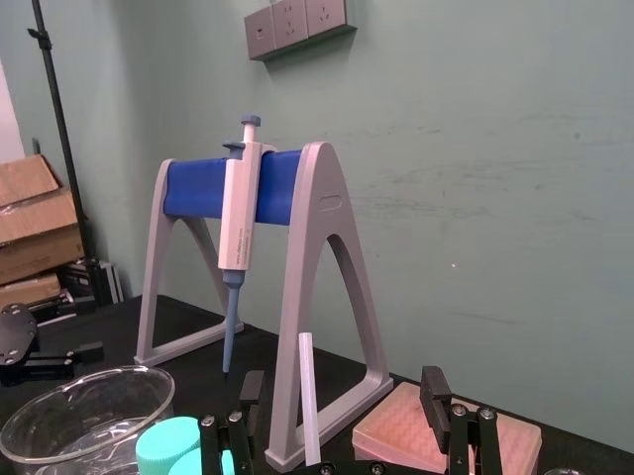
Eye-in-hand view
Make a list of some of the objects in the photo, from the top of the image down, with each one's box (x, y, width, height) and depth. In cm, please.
1. power outlet: [272, 0, 36, 48], 74.9 cm
2. power outlet: [245, 6, 31, 53], 80.4 cm
3. gray pipette stand: [135, 142, 258, 330], 33.4 cm
4. cardboard box: [0, 155, 83, 129], 151.5 cm
5. cardboard box: [0, 274, 60, 34], 148.7 cm
6. glass beaker: [0, 366, 174, 109], 27.6 cm
7. pink pipette tip box: [353, 383, 188, 92], 29.7 cm
8. teal bottle cap: [136, 417, 64, 58], 19.2 cm

